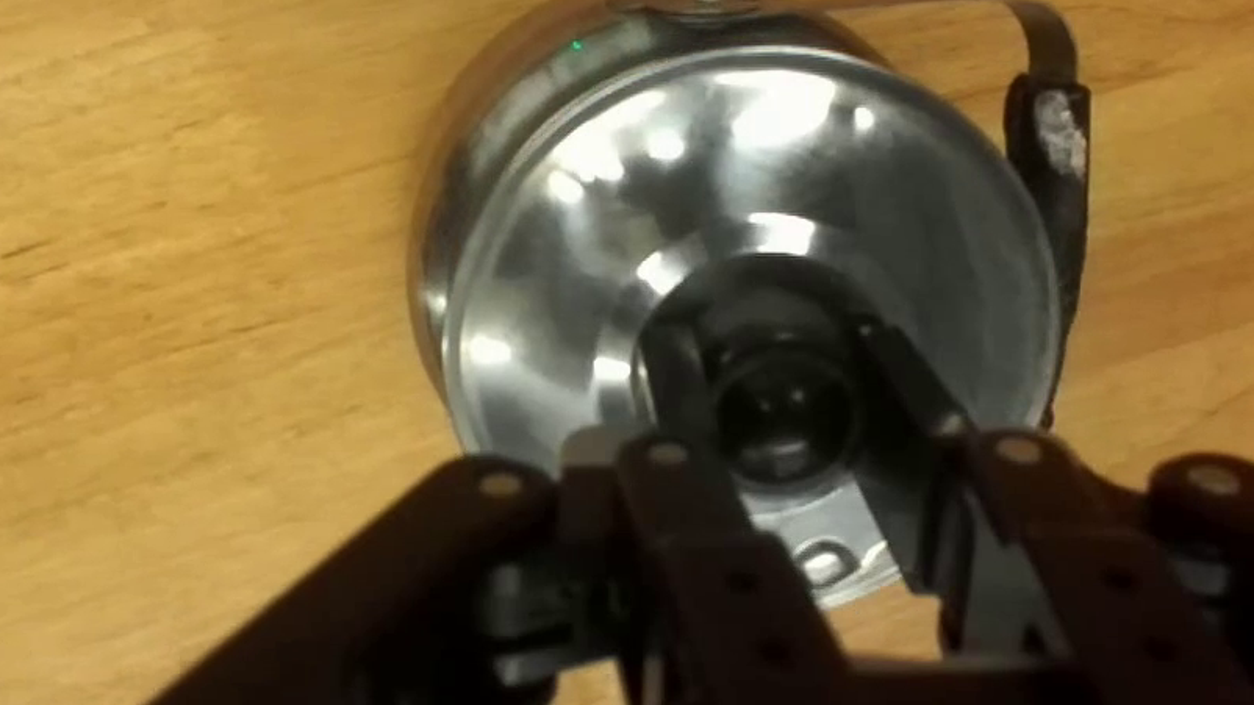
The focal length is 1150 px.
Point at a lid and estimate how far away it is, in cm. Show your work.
Location: (743, 150)
Edge pixels: (453, 270), (1039, 220)
Size in the image = √((1039 − 453)² + (270 − 220)²) = 588 px
Real size ≈ 9.2 cm
Depth = focal length × real size ÷ size in the image = 1150 × 9.2 ÷ 588 = 18.0 cm
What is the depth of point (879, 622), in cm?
33.2
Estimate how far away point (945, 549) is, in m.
0.138
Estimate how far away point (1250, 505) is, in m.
0.116
